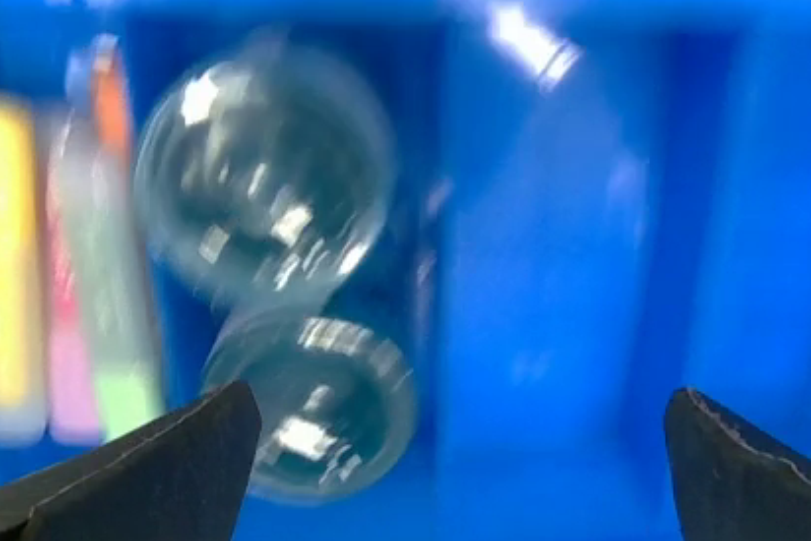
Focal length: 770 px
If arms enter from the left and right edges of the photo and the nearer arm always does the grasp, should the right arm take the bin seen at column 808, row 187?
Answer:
Yes.
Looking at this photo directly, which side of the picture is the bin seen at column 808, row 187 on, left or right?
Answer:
Right.
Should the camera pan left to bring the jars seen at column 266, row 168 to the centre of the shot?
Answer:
Yes.
